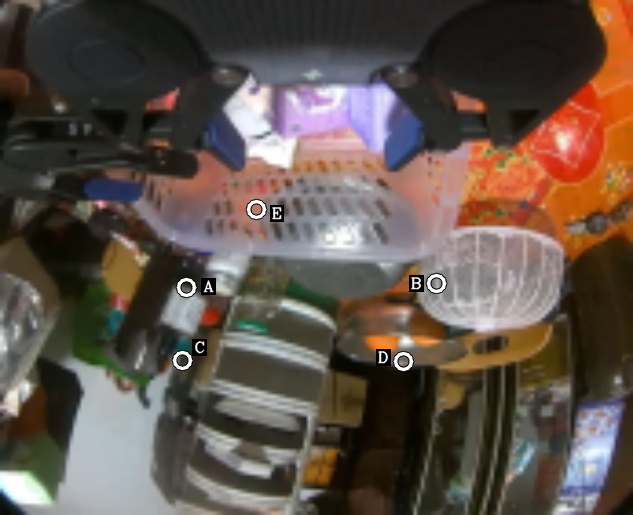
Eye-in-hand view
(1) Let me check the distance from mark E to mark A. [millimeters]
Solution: I'd say 233 mm.
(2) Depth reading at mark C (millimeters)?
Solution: Close to 988 mm.
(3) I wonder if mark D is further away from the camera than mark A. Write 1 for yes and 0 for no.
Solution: 1
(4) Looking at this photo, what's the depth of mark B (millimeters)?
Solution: That's 345 mm.
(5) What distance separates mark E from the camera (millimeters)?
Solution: I'd say 301 mm.
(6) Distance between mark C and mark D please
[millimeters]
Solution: Roughly 816 mm in a straight line.
